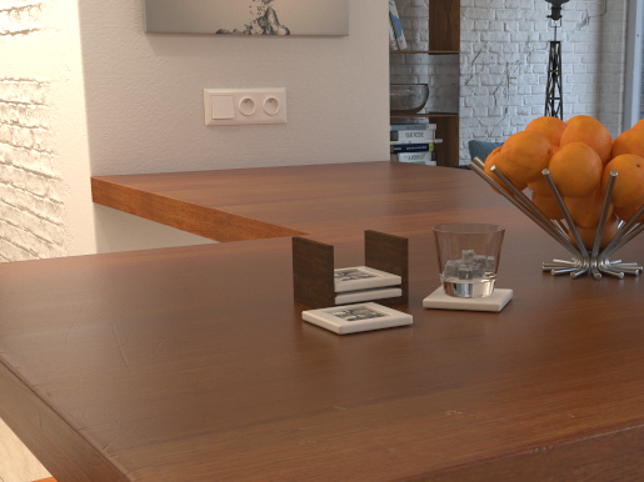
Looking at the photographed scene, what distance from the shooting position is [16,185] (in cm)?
399

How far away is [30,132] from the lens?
12.2 ft

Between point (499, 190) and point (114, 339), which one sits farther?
point (499, 190)

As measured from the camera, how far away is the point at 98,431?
0.89 m

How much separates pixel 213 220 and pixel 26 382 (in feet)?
4.51

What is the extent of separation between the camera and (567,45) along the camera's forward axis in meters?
8.14

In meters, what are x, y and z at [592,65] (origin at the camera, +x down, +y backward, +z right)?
(-1.32, -8.28, 2.04)

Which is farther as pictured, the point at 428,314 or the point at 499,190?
the point at 499,190

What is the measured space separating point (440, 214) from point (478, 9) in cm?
577

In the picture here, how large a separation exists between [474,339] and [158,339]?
0.35 m

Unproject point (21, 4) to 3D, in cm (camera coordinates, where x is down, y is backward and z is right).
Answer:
(-74, -364, -94)

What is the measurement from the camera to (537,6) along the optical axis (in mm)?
7975

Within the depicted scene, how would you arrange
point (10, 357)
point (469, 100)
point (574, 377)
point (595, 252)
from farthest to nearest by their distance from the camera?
point (469, 100)
point (595, 252)
point (10, 357)
point (574, 377)

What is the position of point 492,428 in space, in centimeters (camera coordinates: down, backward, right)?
(15, -87, 14)

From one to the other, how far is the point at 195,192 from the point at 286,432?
6.15 feet

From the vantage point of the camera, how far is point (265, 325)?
1.26 metres

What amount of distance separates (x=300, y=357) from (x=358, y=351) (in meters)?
0.06

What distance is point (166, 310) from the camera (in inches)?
53.4

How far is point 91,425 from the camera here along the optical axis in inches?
35.8

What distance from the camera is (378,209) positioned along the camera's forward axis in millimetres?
2340

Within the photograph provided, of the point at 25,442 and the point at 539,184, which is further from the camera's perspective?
the point at 539,184

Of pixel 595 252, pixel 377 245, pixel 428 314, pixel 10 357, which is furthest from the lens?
pixel 595 252

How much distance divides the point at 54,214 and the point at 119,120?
53cm
